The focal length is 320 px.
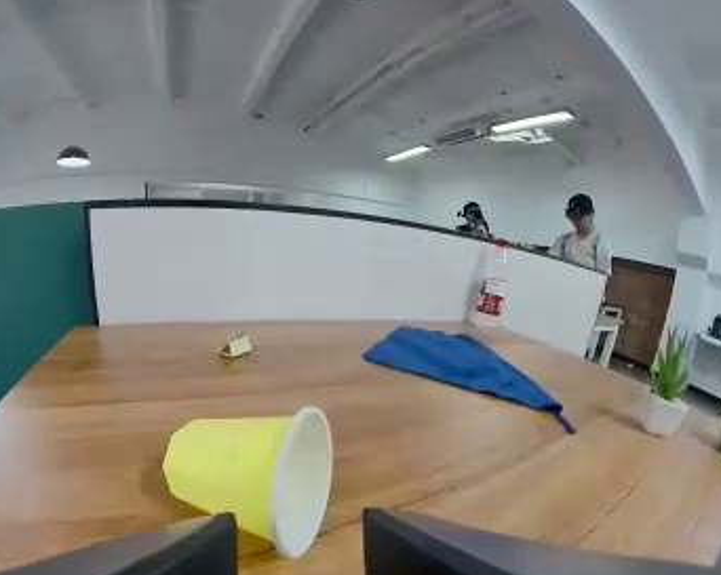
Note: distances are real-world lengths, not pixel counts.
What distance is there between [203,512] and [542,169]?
5.53m

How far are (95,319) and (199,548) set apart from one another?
0.56 m

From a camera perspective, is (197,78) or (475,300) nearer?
(475,300)

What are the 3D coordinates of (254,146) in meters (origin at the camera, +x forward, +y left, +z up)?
(5.047, 1.657, 2.397)

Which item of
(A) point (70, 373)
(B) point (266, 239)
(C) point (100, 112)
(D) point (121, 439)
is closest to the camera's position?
(D) point (121, 439)

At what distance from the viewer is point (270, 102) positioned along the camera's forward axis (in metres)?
4.74

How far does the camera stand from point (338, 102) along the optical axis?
15.033 ft

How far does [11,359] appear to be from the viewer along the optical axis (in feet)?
1.18

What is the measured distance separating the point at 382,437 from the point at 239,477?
16.2 centimetres

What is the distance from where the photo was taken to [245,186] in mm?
5108

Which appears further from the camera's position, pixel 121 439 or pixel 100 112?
pixel 100 112

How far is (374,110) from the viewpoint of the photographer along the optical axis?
4.93 metres

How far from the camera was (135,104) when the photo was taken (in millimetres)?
4004

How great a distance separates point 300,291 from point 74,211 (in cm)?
43.7

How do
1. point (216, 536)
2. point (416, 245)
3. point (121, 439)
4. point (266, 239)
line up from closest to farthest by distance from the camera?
point (216, 536) < point (121, 439) < point (266, 239) < point (416, 245)

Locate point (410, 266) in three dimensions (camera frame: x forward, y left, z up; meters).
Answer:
(0.740, -0.111, 0.048)

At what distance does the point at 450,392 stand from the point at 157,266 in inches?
19.44

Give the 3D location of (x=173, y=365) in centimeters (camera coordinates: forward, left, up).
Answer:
(32.6, 22.0, -8.6)

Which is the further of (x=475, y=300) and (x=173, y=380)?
(x=475, y=300)

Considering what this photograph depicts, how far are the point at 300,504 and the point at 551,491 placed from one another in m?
0.20

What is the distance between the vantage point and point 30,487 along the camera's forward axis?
0.10 metres

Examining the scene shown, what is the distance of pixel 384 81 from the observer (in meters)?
3.92

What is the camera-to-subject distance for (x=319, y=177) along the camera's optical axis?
5.65m
